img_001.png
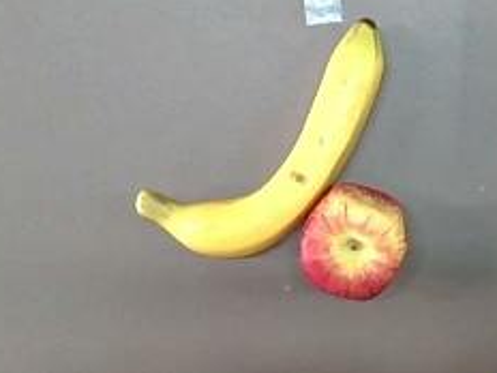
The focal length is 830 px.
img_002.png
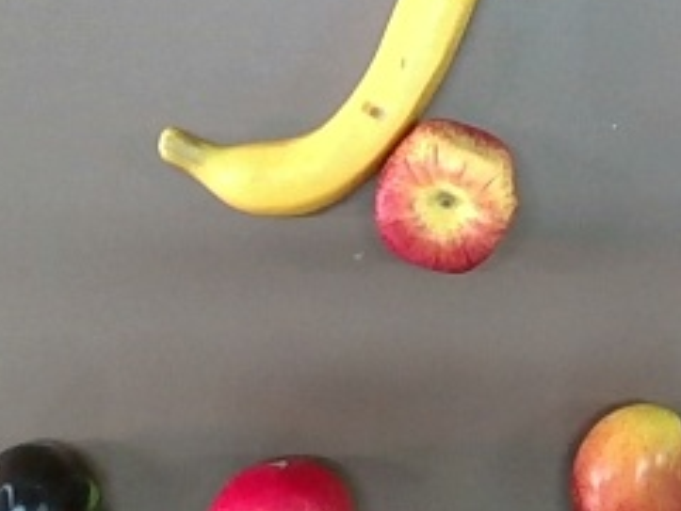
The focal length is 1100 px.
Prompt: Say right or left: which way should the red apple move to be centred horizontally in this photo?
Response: Left.

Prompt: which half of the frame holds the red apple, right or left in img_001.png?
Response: Right.

